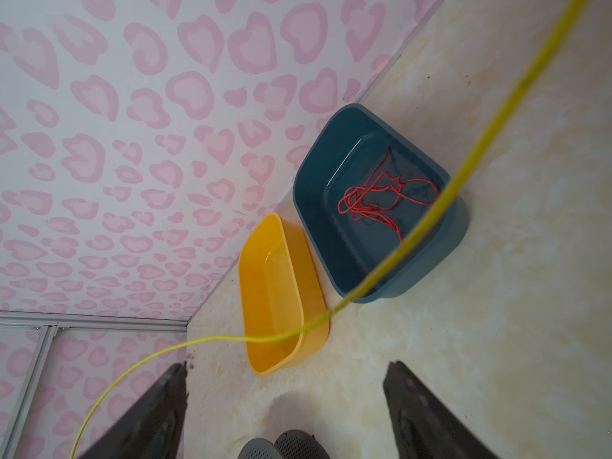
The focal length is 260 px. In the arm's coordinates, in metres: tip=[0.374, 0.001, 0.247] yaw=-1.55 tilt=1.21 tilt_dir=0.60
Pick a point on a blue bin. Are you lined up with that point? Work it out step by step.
Blue bin: at (351, 244)
Going straight down, the gripper lands at: (510, 364)
Error right in the picture ≈ -0.145 m
Error up in the picture ≈ 0.148 m
Picture right, in the arm's axes = (cos(yaw), sin(yaw)) = (cos(-1.55), sin(-1.55)) = (0.021, -1.000)
Picture up, in the arm's axes = (-sin(yaw), cos(yaw)) = (1.000, 0.021)
Move = error right * picture right + error up * picture up = -0.145 * (0.021, -1.000) + 0.148 * (1.000, 0.021) = (0.145, 0.148) m
Target = tip + move = (0.374, 0.001) + (0.145, 0.148) = (0.519, 0.149) m
Distance to move = sqrt(0.145^2 + 0.148^2) = 0.207 m
Lined up (within 0.02 m)? 0.207 >= 0.02, so no
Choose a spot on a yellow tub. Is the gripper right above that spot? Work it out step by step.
Yellow tub: at (282, 301)
Going straight down, the gripper lands at: (510, 364)
Error right in the picture ≈ -0.323 m
Error up in the picture ≈ 0.096 m
Picture right, in the arm's axes = (cos(yaw), sin(yaw)) = (cos(-1.55), sin(-1.55)) = (0.021, -1.000)
Picture up, in the arm's axes = (-sin(yaw), cos(yaw)) = (1.000, 0.021)
Move = error right * picture right + error up * picture up = -0.323 * (0.021, -1.000) + 0.096 * (1.000, 0.021) = (0.089, 0.325) m
Target = tip + move = (0.374, 0.001) + (0.089, 0.325) = (0.463, 0.326) m
Distance to move = sqrt(0.089^2 + 0.325^2) = 0.337 m
Lined up (within 0.02 m)? 0.337 >= 0.02, so no
